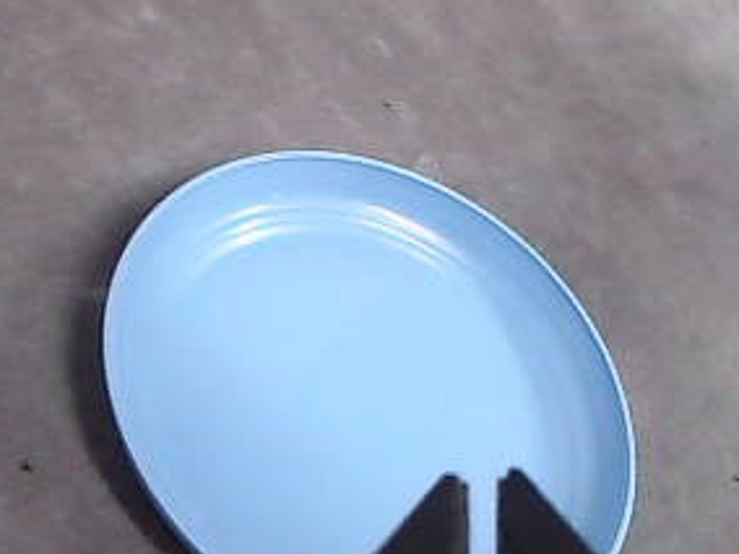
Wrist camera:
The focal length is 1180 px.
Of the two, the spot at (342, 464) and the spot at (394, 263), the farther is the spot at (394, 263).
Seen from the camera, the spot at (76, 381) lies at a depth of 0.391 meters.
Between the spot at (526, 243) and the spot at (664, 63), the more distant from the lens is the spot at (664, 63).
